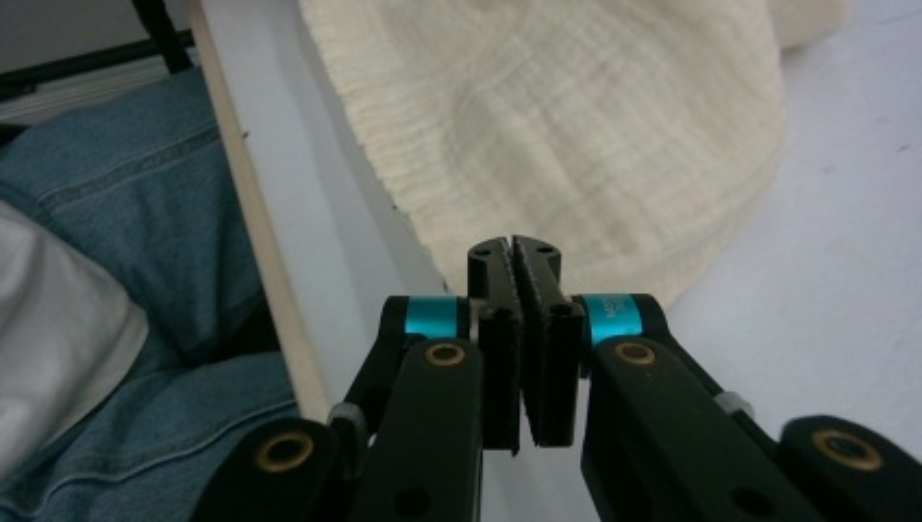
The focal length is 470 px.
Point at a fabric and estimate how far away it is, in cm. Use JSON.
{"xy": [72, 320], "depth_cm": 23.8}
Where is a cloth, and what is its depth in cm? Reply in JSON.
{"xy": [564, 122], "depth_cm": 17.7}
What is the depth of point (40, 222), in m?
0.272
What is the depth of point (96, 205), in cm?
28.1
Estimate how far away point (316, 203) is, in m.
0.174
